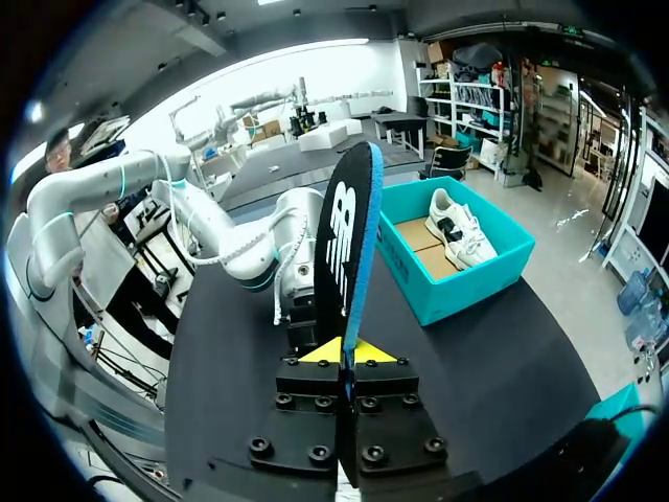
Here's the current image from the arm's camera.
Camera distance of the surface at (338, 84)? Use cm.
320.9 centimeters

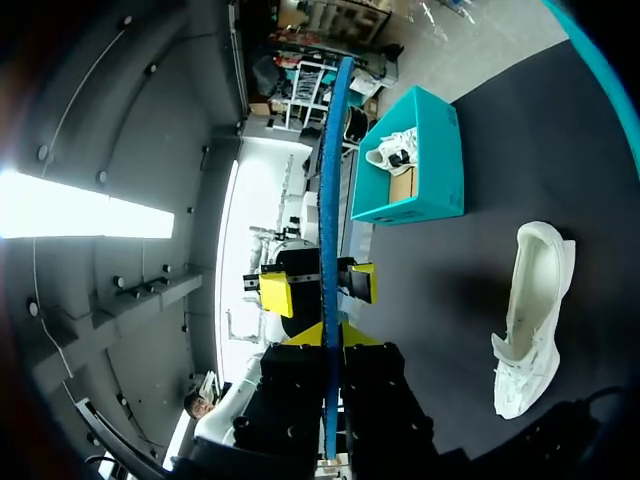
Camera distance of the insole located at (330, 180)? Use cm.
8.0 centimeters

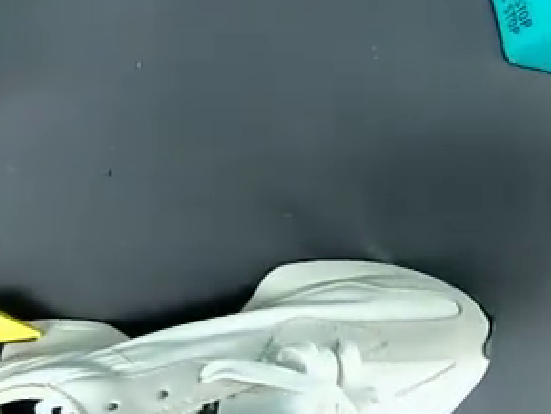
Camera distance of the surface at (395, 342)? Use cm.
14.9 centimeters

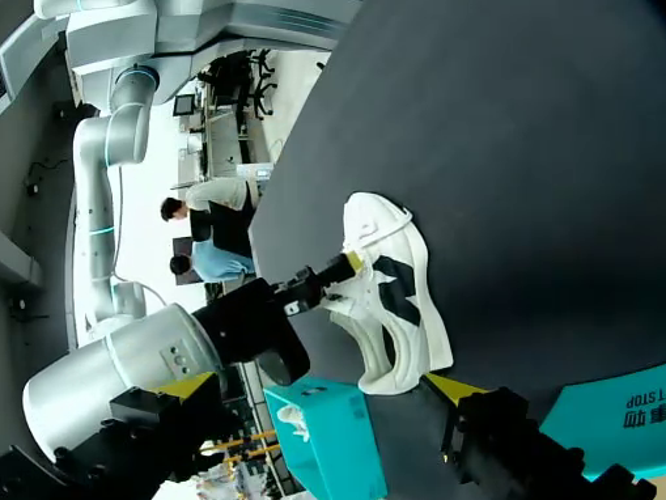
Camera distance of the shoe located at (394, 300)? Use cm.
32.5 centimeters

